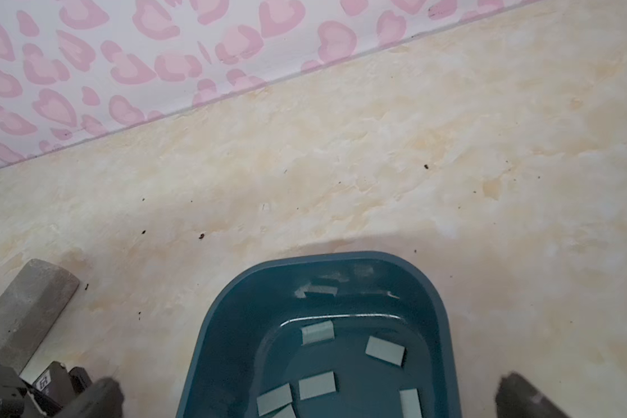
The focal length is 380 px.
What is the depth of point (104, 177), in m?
0.562
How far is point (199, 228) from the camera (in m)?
0.421
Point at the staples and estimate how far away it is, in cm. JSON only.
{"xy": [316, 386], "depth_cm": 26.8}
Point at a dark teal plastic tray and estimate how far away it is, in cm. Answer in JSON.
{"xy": [325, 260], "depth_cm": 26.0}
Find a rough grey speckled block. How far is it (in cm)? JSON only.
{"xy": [27, 310], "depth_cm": 39.0}
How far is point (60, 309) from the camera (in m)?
0.418
